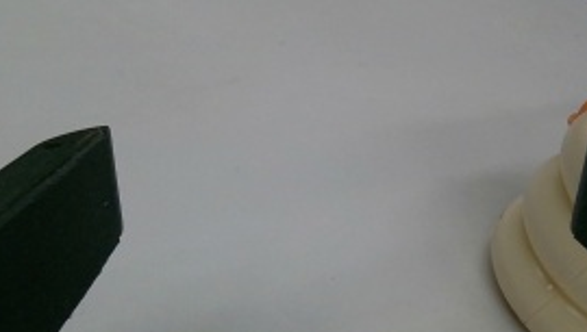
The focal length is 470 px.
What is the depth value of the point at (353, 283)? I need it in mm. A rough figure will do. Use a full sentence.
Answer:
The point at (353, 283) has a depth from the camera of 225 mm.
how far away is the point at (453, 14) from the camera in this shot
I need it in mm. A rough figure will do. Use a full sentence.
Answer:
Seen from the camera, the point at (453, 14) lies at a depth of 459 mm.
Which has the larger depth value, the point at (107, 168) or the point at (357, 74)? Use a full sentence.
Answer:
Of the point at (107, 168) and the point at (357, 74), the more remote from the camera is the point at (357, 74).
Has the point at (253, 94) got more than 100 mm of space between it and the camera? Return a boolean.
Answer:
true
depth of the point at (322, 44)
I need it in mm. A rough figure will do. Use a full sentence.
Answer:
The image puts the point at (322, 44) at a depth of 367 mm.
Range to the point at (403, 83)? I need it in mm. A rough figure will do. Use a full sentence.
Answer:
The image puts the point at (403, 83) at a depth of 351 mm.
